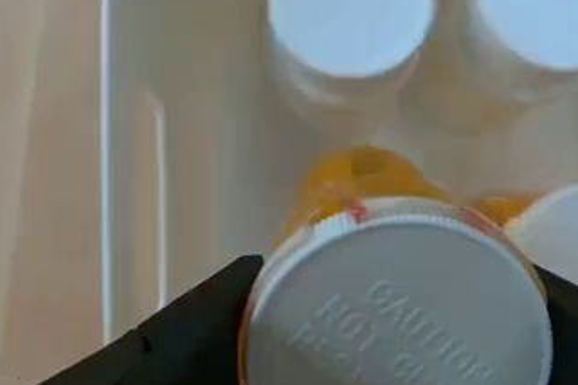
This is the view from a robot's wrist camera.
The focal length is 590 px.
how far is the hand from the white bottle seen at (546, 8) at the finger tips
8 cm
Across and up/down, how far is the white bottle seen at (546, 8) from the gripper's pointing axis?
right by 4 cm / up by 5 cm
